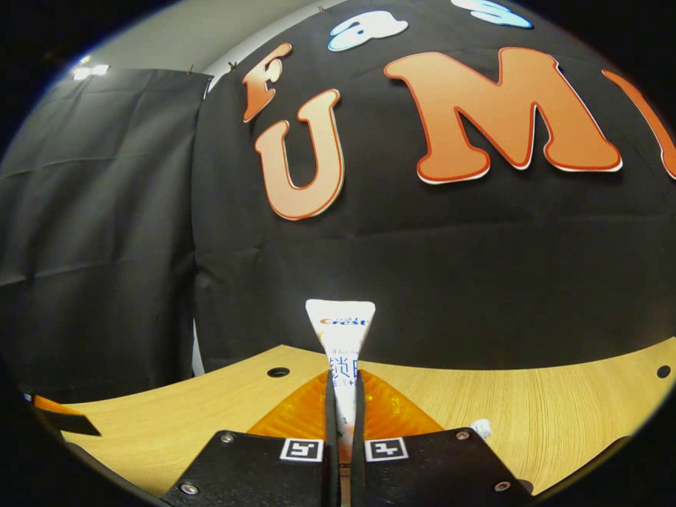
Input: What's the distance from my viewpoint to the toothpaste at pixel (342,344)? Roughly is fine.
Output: Its depth is about 140 mm.
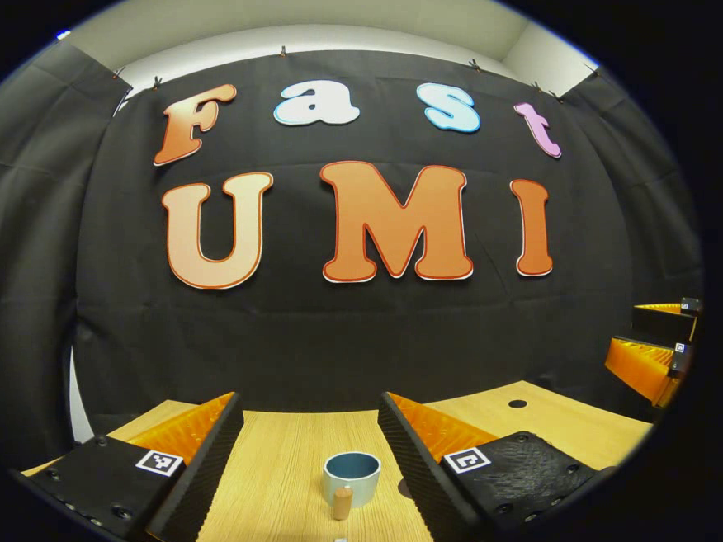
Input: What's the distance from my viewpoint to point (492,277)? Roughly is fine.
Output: Its depth is about 680 mm.
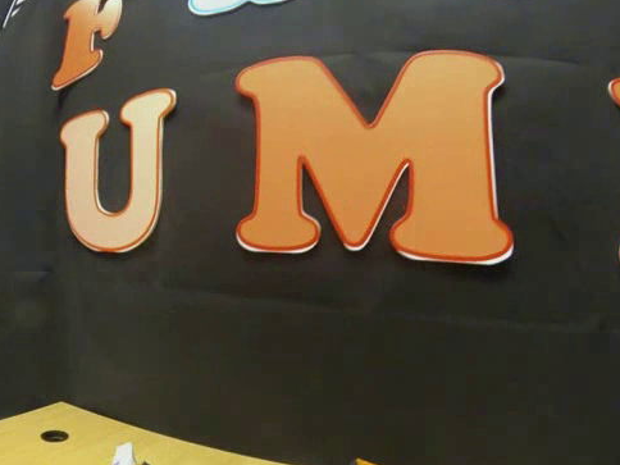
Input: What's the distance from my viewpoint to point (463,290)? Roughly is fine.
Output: Its depth is about 456 mm.
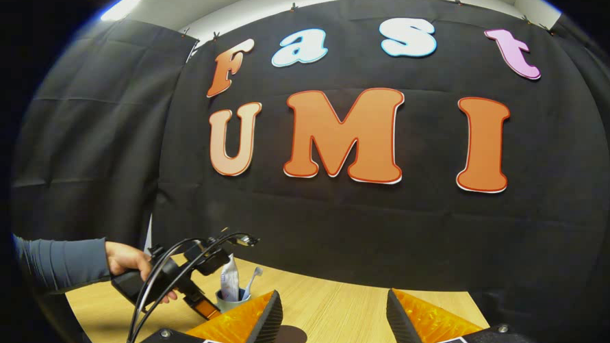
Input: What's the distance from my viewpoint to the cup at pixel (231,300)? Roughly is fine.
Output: Its depth is about 379 mm.
